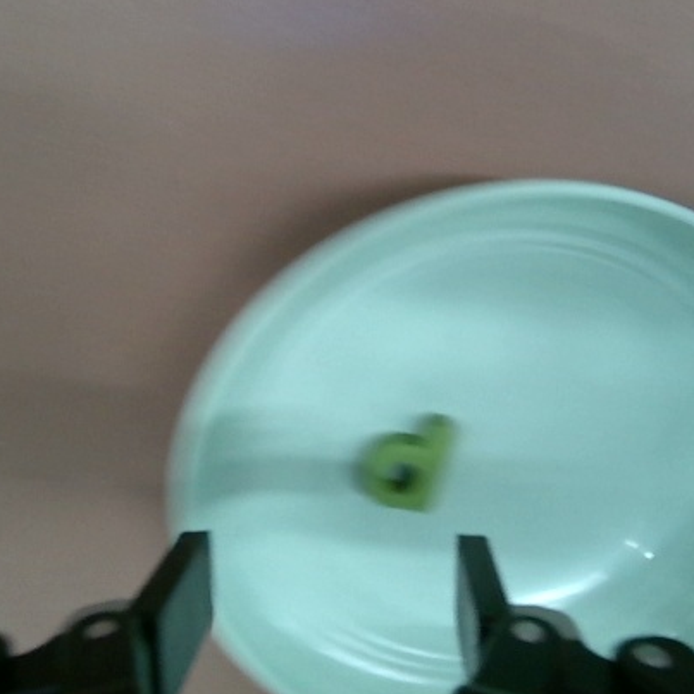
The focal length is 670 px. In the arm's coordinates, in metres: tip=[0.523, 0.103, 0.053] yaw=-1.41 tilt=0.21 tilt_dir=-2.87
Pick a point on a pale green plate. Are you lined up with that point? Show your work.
Pale green plate: pixel (653, 341)
Where the gripper would land: (341, 462)
Offset right in the picture ~ 0.095 m
Offset up in the picture ~ 0.038 m
Picture right, in the arm's axes = (cos(yaw), sin(yaw)) = (cos(-1.41), sin(-1.41)) = (0.160, -0.987)
Picture up, in the arm's axes = (-sin(yaw), cos(yaw)) = (0.987, 0.160)
Move = offset right * picture right + offset up * picture up = 0.095 * (0.160, -0.987) + 0.038 * (0.987, 0.160) = (0.053, -0.088) m
Goal = tip + move = (0.523, 0.103) + (0.053, -0.088) = (0.576, 0.015) m
Length of the move = sqrt(0.053**2 + (-0.088)**2) = 0.103 m
Lined up (within 0.02 m)? 0.103 >= 0.02, so no
